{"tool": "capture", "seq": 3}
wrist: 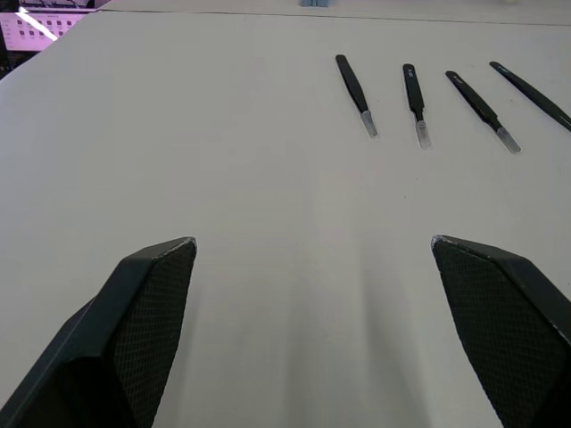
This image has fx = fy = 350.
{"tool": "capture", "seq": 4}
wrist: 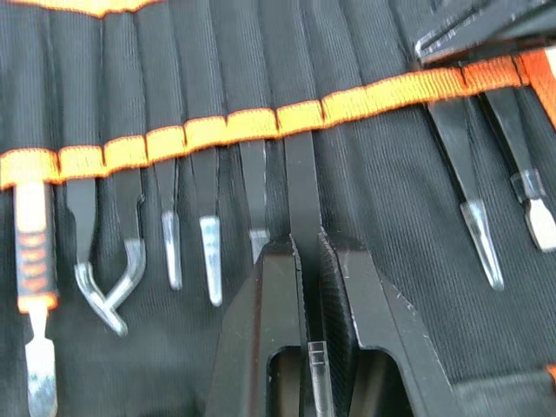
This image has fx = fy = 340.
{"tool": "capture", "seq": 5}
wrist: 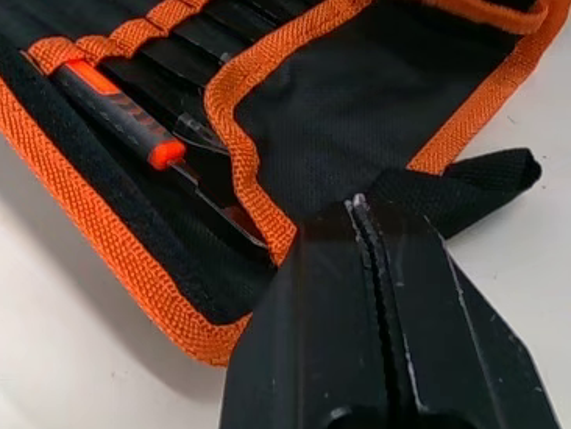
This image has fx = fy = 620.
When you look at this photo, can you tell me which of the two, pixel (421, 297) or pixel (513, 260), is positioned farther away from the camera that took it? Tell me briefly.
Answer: I think pixel (513, 260).
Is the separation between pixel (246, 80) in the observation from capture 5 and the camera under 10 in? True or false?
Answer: true
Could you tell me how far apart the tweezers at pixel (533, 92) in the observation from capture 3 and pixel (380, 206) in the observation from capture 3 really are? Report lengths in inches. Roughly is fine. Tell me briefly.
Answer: That's roughly 7 in.
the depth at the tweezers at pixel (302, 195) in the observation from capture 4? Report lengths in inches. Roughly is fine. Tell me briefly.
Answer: Estimated at 4 in.
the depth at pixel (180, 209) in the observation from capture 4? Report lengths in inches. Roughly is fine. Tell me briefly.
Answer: The depth is 4 in.
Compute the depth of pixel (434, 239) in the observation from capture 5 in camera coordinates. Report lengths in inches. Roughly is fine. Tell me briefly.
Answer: Around 3 in.
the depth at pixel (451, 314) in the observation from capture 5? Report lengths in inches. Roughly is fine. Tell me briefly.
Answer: 3 in, roughly.
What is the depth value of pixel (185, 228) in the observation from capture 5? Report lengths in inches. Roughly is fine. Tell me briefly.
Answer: It's about 6 in away.
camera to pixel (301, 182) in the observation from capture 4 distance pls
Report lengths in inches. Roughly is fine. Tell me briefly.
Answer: The camera is 4 in from pixel (301, 182) in the observation from capture 4.
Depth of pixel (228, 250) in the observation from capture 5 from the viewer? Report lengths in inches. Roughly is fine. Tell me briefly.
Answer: Its depth is about 6 in.
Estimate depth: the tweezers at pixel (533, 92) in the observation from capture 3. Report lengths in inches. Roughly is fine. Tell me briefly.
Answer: Close to 10 in.
